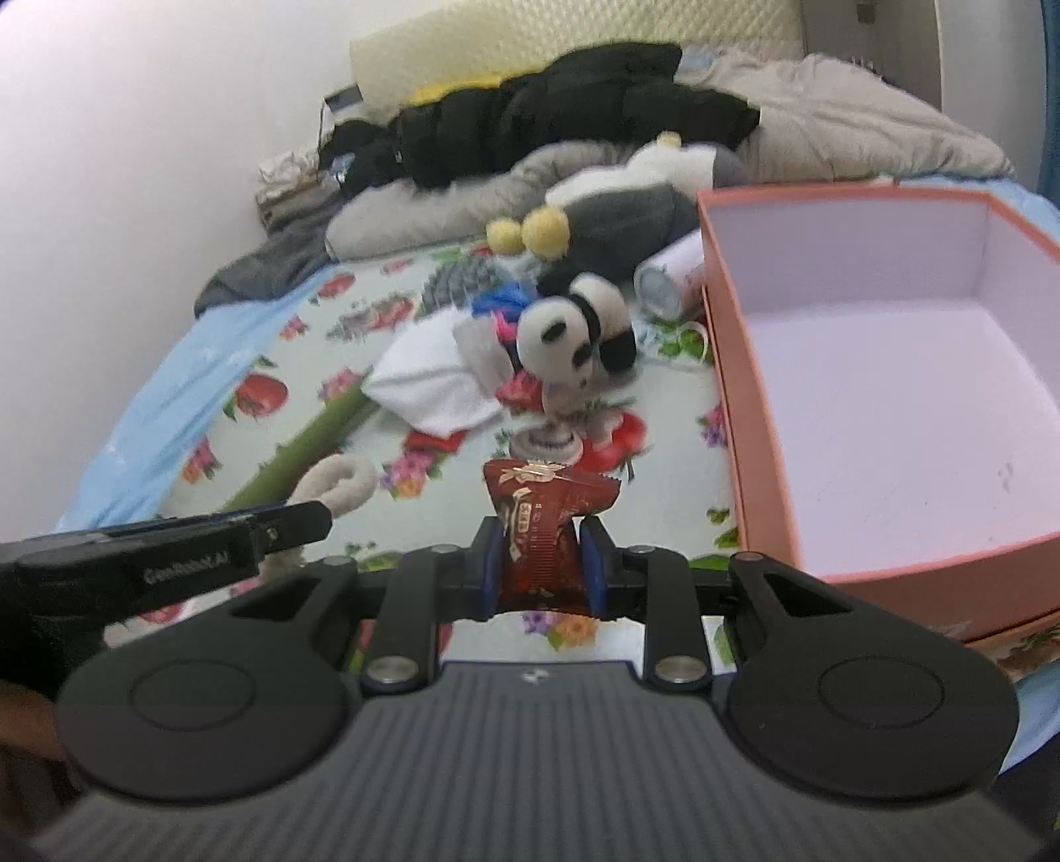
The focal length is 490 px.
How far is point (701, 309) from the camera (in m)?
0.434
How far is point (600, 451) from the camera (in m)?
0.349
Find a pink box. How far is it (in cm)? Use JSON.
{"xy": [885, 327], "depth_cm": 35.2}
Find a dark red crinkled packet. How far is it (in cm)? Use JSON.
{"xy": [535, 498], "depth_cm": 15.6}
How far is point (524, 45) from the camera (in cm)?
152.0
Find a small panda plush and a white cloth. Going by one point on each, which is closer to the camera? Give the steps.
Small panda plush: at (564, 330), depth: about 33.1 cm
White cloth: at (421, 378), depth: about 41.1 cm
Depths: 33.1 < 41.1
Closer: small panda plush
